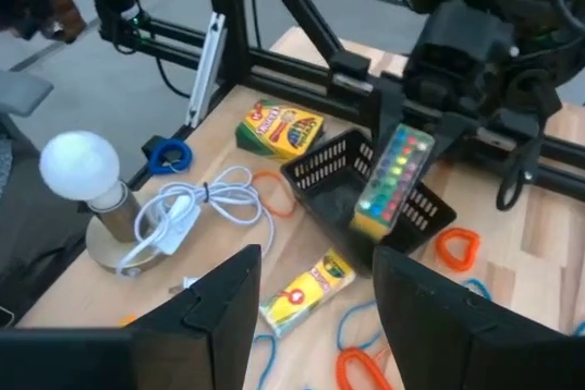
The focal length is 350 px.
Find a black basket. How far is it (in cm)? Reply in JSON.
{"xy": [326, 174], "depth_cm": 43.0}
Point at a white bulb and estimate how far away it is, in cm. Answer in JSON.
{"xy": [78, 163], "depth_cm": 27.6}
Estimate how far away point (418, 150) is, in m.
0.244
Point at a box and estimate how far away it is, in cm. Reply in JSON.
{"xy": [277, 132], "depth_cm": 45.0}
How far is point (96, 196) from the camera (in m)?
0.300
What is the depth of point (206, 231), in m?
0.398
